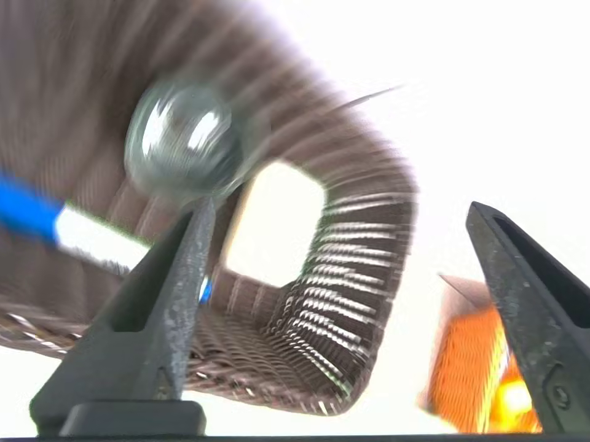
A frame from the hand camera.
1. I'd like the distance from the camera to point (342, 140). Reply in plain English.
The camera is separated from point (342, 140) by 300 mm.
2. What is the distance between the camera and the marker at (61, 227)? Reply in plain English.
The distance between the lens and the marker at (61, 227) is 263 mm.
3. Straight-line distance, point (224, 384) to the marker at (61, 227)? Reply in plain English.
The real-world distance between point (224, 384) and the marker at (61, 227) is approximately 147 mm.
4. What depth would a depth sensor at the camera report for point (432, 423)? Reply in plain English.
Point (432, 423) sits 489 mm from the camera.
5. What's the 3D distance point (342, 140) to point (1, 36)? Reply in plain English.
Point (342, 140) and point (1, 36) sit about 214 mm from each other.
